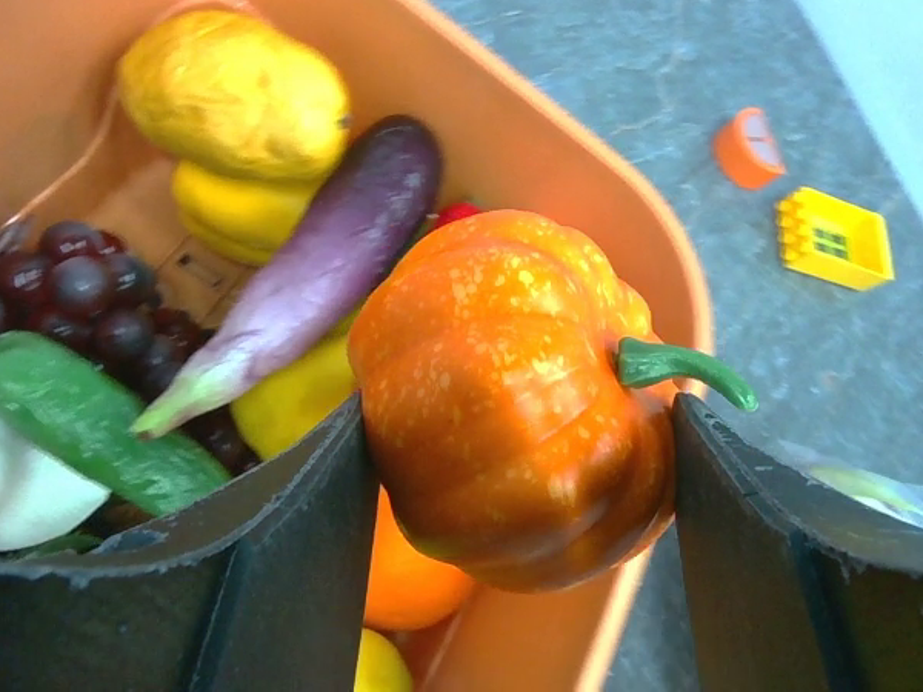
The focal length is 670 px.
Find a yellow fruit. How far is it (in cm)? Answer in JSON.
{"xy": [234, 96], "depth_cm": 24.3}
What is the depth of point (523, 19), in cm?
52.7
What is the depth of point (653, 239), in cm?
29.0
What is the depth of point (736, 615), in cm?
9.7
